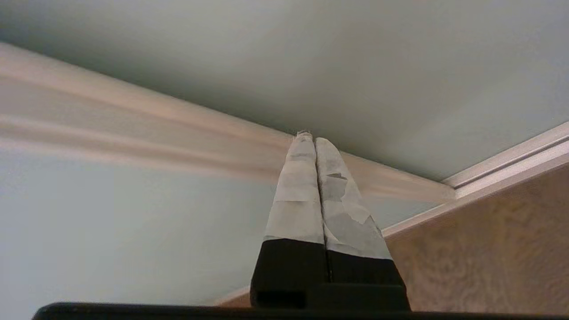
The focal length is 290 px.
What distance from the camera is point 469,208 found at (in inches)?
24.55

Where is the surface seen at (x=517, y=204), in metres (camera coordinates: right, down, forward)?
(0.466, 0.090, 0.578)

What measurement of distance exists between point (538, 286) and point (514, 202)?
0.16 metres

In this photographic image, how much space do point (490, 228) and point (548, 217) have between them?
3.84 inches

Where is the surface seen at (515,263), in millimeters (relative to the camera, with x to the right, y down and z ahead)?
(451, 205, 564)

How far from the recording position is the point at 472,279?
1.972ft

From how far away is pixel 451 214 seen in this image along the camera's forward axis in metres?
0.64

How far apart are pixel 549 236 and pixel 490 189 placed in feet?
0.41

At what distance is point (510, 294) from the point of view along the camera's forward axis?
559 mm

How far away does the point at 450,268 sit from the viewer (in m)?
0.63

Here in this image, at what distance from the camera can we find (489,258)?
590mm

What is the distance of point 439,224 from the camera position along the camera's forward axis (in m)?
0.66

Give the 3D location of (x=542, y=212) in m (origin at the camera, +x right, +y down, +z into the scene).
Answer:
(0.494, 0.101, 0.553)

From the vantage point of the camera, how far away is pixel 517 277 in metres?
0.56

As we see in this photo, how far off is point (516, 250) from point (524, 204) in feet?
0.31

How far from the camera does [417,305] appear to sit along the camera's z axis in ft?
2.09
